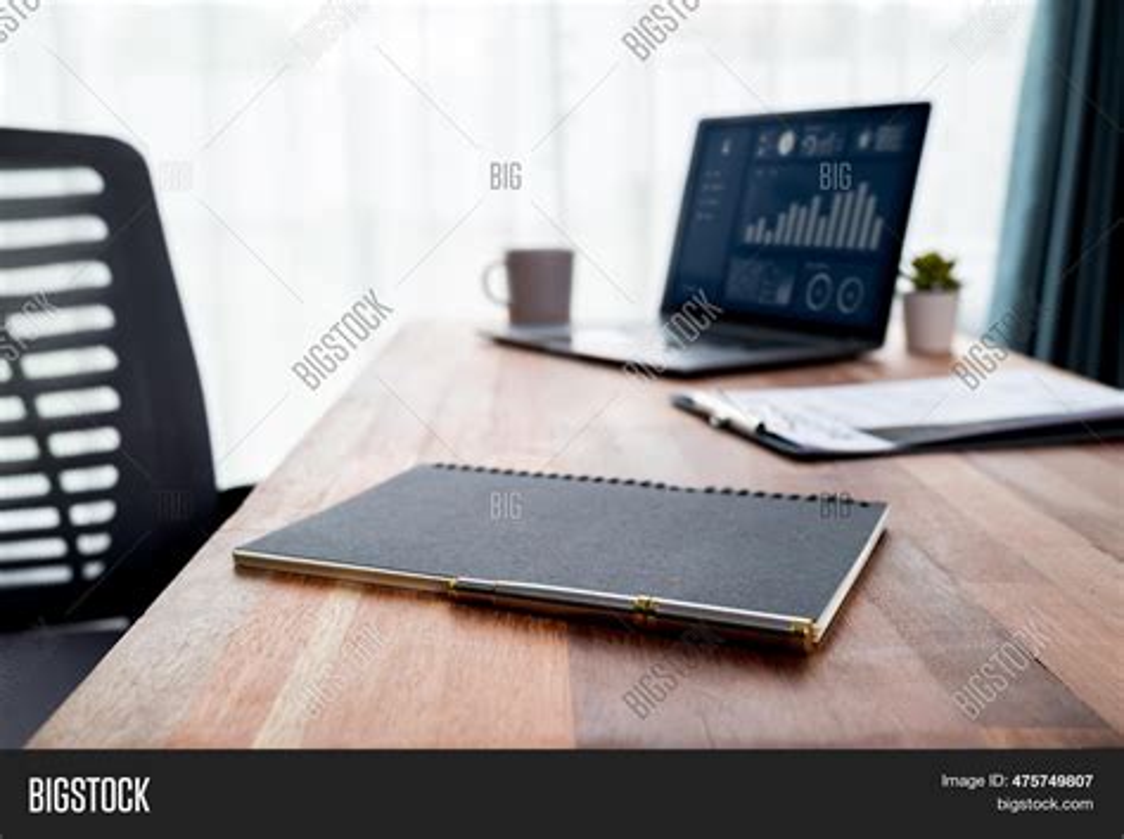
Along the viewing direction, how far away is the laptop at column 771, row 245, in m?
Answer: 1.274
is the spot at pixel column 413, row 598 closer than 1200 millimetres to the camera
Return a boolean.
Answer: true
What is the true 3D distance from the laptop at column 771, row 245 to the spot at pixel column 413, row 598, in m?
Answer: 0.580
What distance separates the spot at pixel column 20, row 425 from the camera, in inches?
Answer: 42.2
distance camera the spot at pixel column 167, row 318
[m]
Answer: 1.113
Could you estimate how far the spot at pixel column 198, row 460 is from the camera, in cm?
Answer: 112.0
